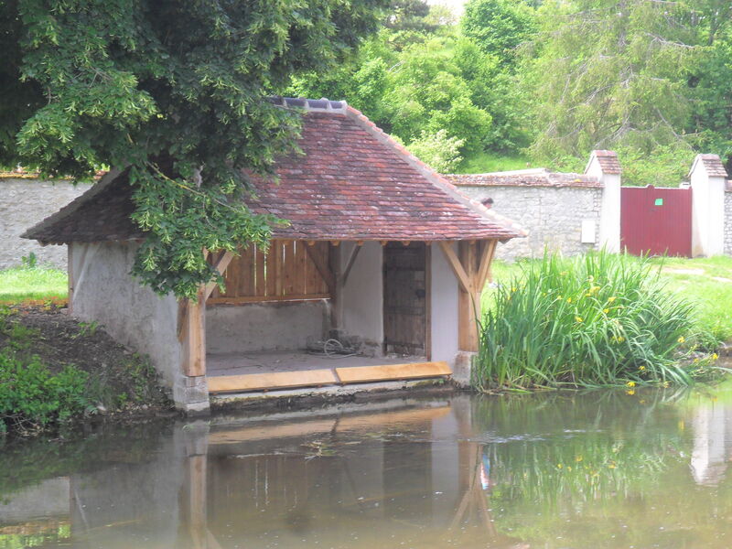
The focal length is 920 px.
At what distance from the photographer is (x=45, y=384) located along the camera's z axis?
10578 mm

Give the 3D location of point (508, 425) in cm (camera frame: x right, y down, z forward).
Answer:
(165, 176, 1062)

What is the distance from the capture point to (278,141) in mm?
9945

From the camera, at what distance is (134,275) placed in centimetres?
927

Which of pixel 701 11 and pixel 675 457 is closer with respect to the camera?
pixel 675 457

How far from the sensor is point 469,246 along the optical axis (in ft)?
41.9

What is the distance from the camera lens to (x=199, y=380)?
11.1m

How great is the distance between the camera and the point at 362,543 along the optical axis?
20.9 feet

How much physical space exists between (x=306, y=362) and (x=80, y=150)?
6.01 meters

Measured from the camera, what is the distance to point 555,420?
11.0 meters

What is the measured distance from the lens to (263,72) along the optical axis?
31.1ft

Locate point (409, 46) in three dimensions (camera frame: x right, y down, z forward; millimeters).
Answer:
(1639, -8609, 34531)

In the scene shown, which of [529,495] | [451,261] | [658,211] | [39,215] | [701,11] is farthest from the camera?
[701,11]

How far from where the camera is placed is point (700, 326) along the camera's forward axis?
15.1 metres

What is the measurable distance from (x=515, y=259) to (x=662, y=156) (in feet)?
36.1

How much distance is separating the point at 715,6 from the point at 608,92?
19.0 feet

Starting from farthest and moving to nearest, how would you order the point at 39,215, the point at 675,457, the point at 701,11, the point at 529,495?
the point at 701,11, the point at 39,215, the point at 675,457, the point at 529,495

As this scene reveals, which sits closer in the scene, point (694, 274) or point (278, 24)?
point (278, 24)

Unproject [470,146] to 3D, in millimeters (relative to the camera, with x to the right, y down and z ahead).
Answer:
(3786, -4613, 33094)

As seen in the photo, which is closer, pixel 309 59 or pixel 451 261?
pixel 309 59

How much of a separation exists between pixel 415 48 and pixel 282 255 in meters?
19.3

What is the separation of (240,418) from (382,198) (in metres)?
3.68

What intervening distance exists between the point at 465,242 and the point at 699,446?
4523mm
